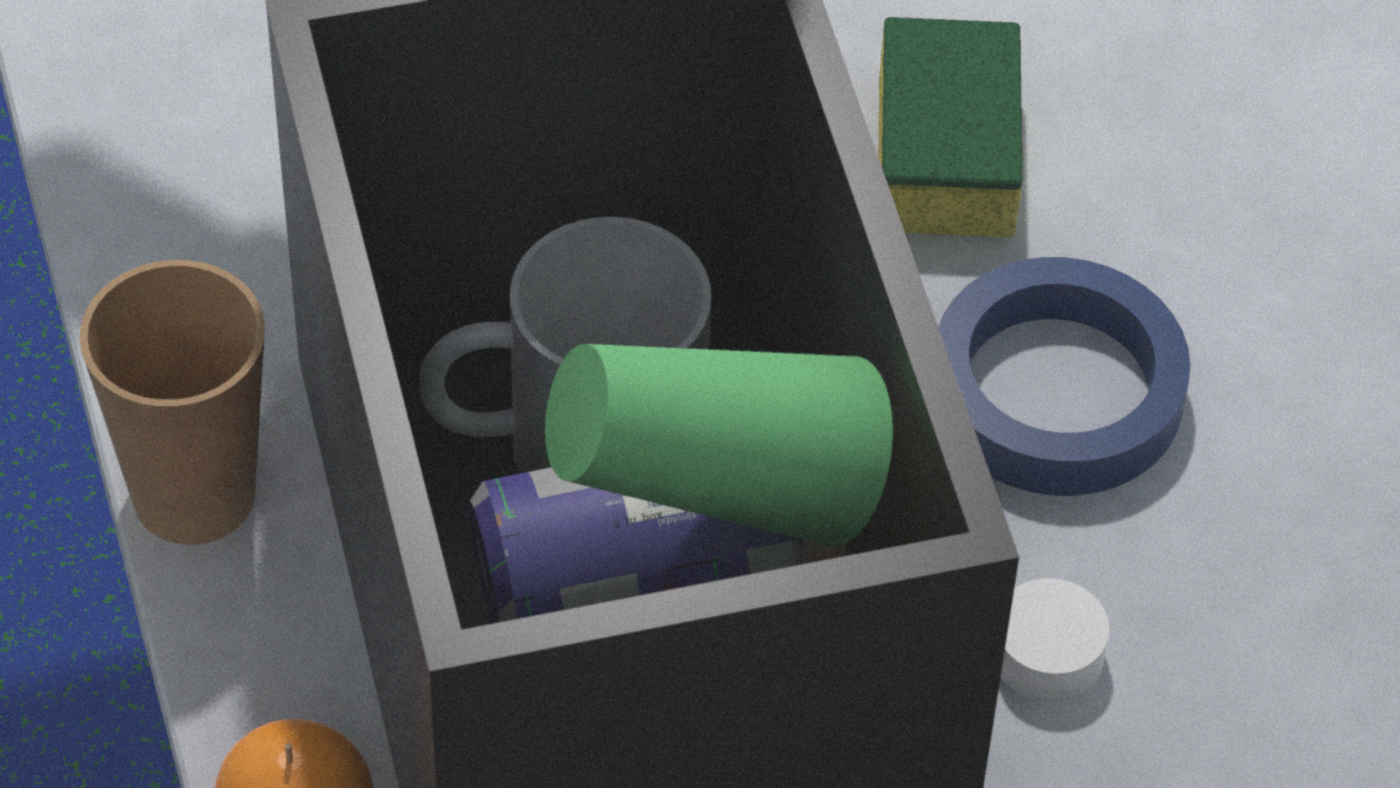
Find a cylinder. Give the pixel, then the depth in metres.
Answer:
(1054, 640), 1.560 metres

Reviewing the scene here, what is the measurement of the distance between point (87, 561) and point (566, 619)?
1043mm

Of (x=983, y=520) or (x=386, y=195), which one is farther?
(x=386, y=195)

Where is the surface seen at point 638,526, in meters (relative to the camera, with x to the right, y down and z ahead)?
(-0.022, 0.048, 1.449)

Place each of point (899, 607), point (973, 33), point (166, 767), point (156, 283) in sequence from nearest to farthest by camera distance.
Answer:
point (899, 607) < point (156, 283) < point (973, 33) < point (166, 767)

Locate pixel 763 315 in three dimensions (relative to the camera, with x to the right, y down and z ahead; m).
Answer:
(0.026, -0.032, 1.646)

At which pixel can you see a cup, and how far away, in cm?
(174,357), 158.7 cm

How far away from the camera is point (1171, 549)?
1.61m

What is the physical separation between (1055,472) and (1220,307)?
4.90 inches

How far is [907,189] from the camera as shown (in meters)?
1.68

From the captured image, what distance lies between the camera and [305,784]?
58.07 inches

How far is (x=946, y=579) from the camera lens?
4.399 ft

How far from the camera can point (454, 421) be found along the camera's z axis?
159.5 cm

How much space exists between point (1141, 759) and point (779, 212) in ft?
0.83

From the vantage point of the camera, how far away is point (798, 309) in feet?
5.15

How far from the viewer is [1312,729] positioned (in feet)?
5.13

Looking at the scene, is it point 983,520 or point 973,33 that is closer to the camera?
point 983,520

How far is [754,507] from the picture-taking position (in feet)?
4.59

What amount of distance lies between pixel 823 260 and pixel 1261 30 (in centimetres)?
35.7
